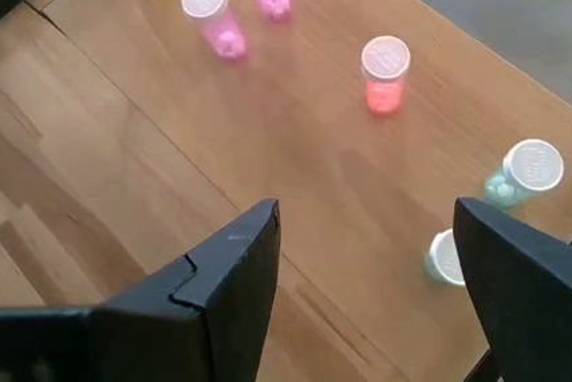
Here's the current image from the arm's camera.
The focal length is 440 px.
Suppose you stand behind the camera facing the same way. Which shoulder, right or left, is the white cap at <533, 166> farther from?
Options: right | left
left
Reading the image from right to left, which do you come to first, the white cap at <533, 166> or the pink medicine bottle at <385, 55>?
Options: the pink medicine bottle | the white cap
the white cap
Say someone nudges the pink medicine bottle at <385, 55> straight away from the middle of the picture. Would it slide right or left?
Options: left | right
right
If the robot must leave behind whichever item appears nearer the top of the photo, which of the pink medicine bottle at <385, 55> or the white cap at <533, 166> does it take?
Options: the pink medicine bottle | the white cap
the white cap
